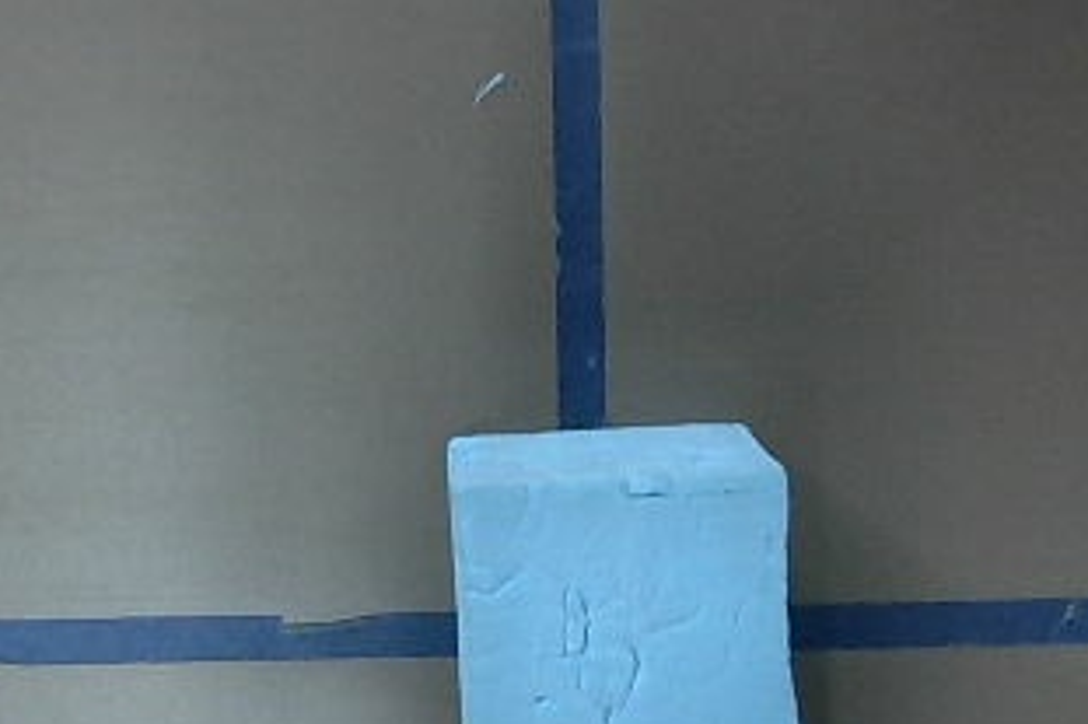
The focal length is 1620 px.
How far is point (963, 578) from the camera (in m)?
0.318
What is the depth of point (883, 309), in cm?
31.2
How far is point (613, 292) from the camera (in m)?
0.314
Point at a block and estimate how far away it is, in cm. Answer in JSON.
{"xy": [620, 554], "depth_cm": 27.5}
